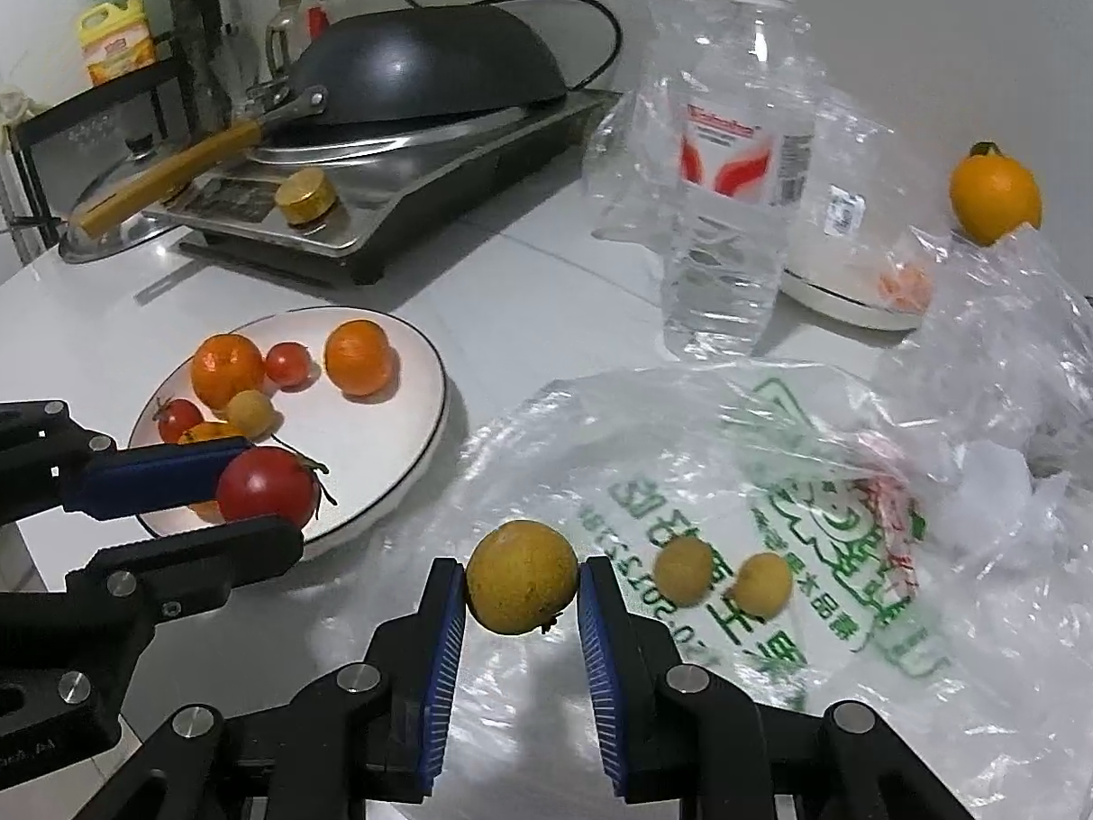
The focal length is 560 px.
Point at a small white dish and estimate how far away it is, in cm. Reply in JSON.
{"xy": [847, 305], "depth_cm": 32.2}
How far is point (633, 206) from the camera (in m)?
0.416
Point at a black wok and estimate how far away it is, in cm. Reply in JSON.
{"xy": [429, 63], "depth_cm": 40.9}
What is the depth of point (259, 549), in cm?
12.2
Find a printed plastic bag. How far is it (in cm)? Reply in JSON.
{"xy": [797, 522], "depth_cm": 24.1}
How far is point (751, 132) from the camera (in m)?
0.217
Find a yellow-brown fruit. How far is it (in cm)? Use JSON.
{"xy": [522, 576], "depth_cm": 11.3}
